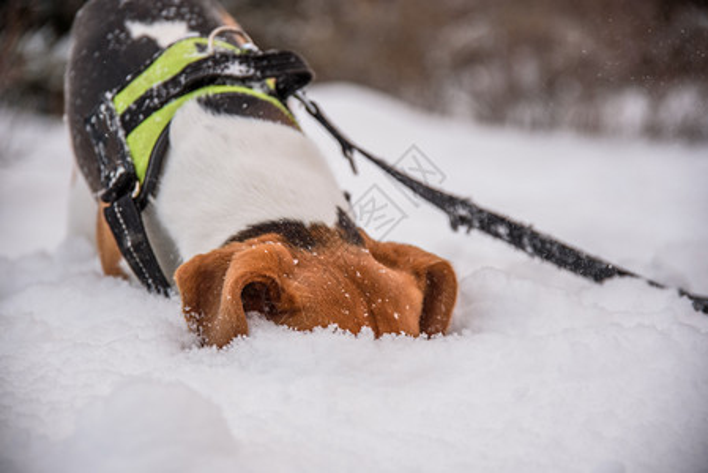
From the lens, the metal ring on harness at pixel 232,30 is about 28 inches away.
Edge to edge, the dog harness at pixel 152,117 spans 7 inches.
